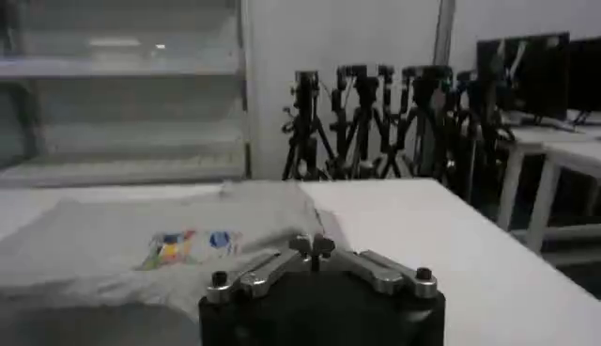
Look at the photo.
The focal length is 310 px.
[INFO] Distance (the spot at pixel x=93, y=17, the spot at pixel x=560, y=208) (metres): 2.66
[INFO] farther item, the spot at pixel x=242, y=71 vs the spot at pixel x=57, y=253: spot at pixel x=242, y=71
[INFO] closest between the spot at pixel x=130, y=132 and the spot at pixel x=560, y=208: spot at pixel x=130, y=132
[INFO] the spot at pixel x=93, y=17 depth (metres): 1.30
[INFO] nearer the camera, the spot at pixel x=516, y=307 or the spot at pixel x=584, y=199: spot at pixel x=516, y=307
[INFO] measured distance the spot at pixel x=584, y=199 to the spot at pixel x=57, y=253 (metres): 2.45
